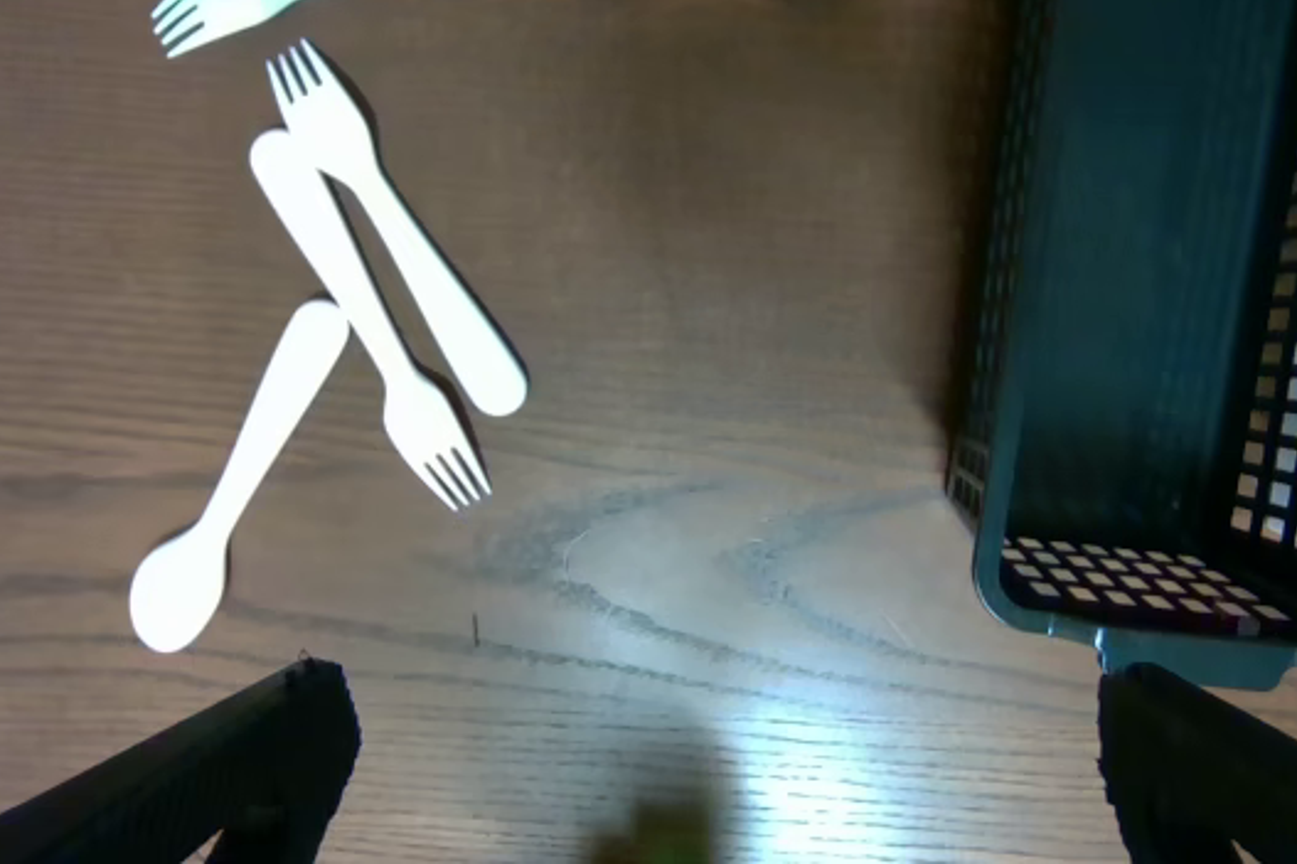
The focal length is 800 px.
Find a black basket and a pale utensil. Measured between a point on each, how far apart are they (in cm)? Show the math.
Black basket: pixel (1226, 299), depth ~ 30.5 cm
Pale utensil: pixel (323, 116), depth ~ 30.2 cm
Offset across the image ~ 35.3 cm
Depth offset = 30.5 - 30.2 = 0.3 cm
Straight-line distance = sqrt(offset across the image**2 + depth offset**2) = sqrt(35.3**2 + 0.3**2) = 35.3 cm
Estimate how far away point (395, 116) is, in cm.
30.3
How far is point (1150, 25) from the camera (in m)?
0.295
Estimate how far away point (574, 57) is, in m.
0.300
